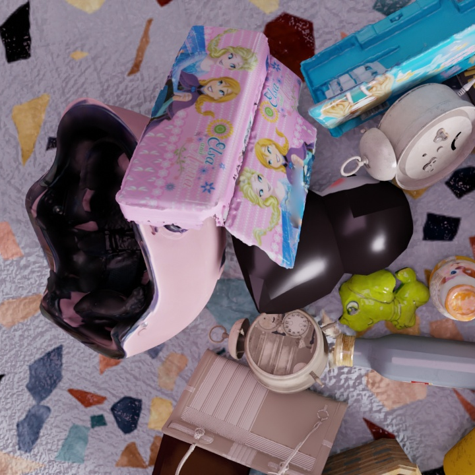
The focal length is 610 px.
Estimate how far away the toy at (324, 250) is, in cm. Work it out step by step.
Edge pixels: (244, 281), (409, 202)
True size ≈ 18.7 cm
Apparent size = √((409 − 244)² + (281 − 202)²) = 183 px
Depth = focal length × true size / apparent size = 610 × 18.7 / 183 = 62.3 cm
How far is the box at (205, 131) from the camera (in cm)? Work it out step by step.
Edge pixels: (251, 30), (191, 229)
True size ≈ 18.7 cm
Apparent size = √((251 − 191)² + (229 − 30)²) = 208 px
Depth = focal length × true size / apparent size = 610 × 18.7 / 208 = 54.8 cm
